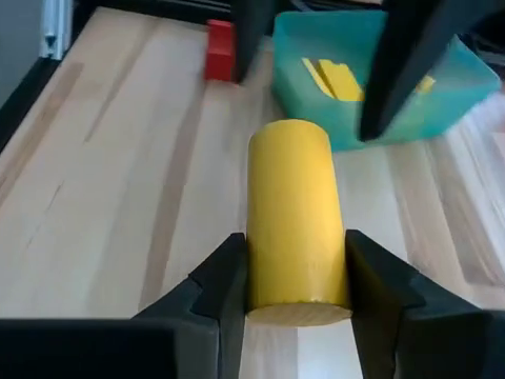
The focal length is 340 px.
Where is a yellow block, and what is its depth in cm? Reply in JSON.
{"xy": [295, 225], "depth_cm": 9.3}
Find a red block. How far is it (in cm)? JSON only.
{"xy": [220, 56], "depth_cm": 33.5}
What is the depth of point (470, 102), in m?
0.316
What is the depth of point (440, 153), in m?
0.339
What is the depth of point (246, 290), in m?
0.091
